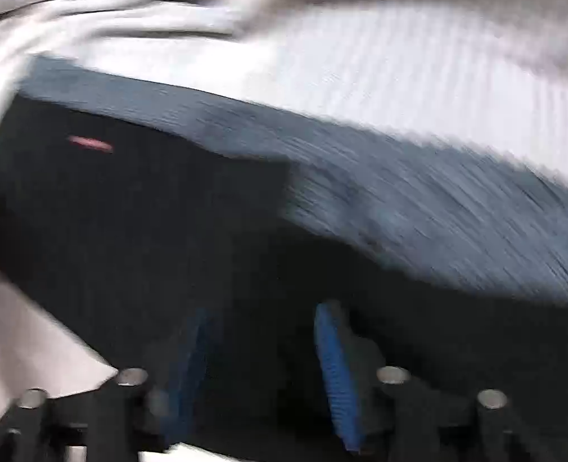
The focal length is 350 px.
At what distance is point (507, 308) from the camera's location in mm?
166

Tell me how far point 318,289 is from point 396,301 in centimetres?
4.4

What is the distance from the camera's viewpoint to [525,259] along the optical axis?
0.17 metres

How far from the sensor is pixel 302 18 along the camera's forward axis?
0.867 ft

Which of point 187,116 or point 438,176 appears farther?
point 187,116

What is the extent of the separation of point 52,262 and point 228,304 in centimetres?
14.7

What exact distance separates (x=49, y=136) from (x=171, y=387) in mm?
270

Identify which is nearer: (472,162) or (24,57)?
(472,162)

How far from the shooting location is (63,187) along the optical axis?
23.5 cm

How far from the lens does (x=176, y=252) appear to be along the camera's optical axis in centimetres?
21.6

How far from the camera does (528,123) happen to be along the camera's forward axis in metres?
0.20

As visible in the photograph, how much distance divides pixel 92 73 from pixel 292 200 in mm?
217

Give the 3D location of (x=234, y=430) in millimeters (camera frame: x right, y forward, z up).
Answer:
(-29, 187, -122)

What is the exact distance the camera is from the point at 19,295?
0.24 metres

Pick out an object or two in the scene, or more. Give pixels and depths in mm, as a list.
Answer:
- pants [156,234]: 222 mm

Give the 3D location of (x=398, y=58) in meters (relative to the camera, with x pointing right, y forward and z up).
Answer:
(0.089, 0.233, 0.130)

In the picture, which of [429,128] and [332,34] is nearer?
[429,128]

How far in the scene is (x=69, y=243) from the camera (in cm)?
22.6
